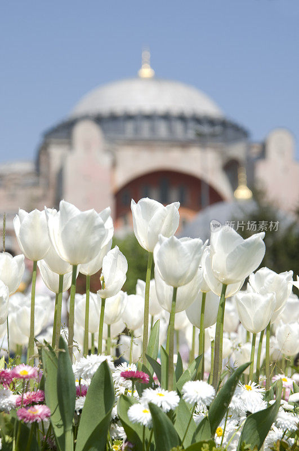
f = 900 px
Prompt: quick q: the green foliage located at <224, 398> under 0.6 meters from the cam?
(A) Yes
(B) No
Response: (B)

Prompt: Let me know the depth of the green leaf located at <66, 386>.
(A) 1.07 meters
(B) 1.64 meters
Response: (A)

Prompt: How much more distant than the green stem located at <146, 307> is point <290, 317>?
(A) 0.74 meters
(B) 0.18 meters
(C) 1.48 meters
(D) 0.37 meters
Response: (D)

